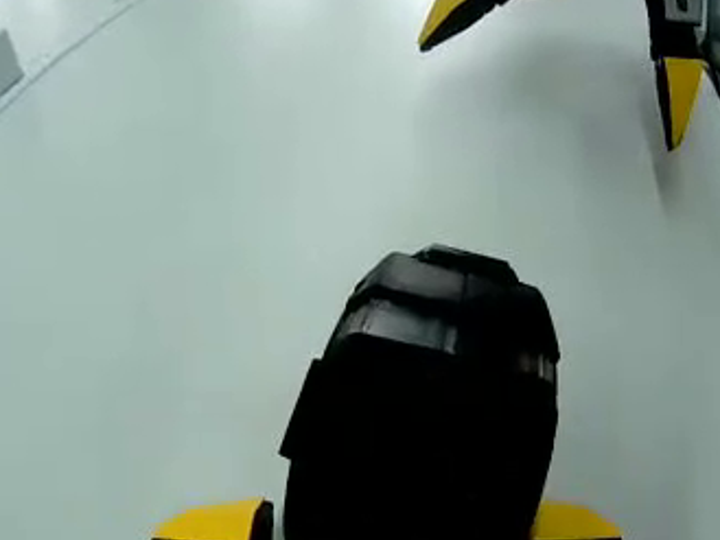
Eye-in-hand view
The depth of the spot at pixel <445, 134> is 24 centimeters.
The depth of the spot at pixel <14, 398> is 15 centimeters.
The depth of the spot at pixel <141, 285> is 19 centimeters.
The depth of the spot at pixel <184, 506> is 13 centimeters.
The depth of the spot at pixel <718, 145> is 25 centimeters.
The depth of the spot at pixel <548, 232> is 20 centimeters.
